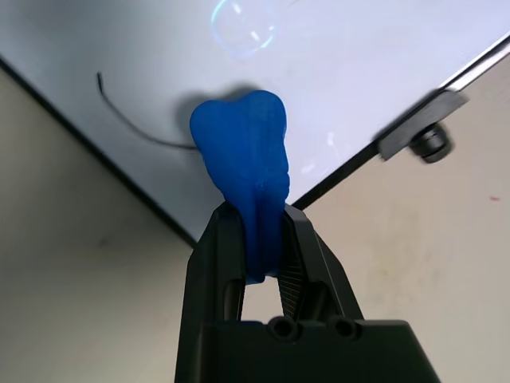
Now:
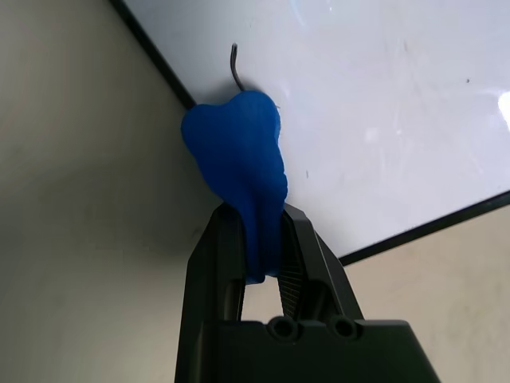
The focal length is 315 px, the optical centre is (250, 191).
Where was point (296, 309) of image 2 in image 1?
on the gripper
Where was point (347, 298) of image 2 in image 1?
on the gripper
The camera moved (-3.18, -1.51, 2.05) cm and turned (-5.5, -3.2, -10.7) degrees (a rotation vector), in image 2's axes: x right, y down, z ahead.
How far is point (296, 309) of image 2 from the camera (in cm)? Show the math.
In image 1: it moves with the camera, so can't triangulate
Depth by eye ≈ 9.3 cm
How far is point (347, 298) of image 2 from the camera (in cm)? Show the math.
In image 1: it moves with the camera, so can't triangulate
Depth by eye ≈ 8.4 cm
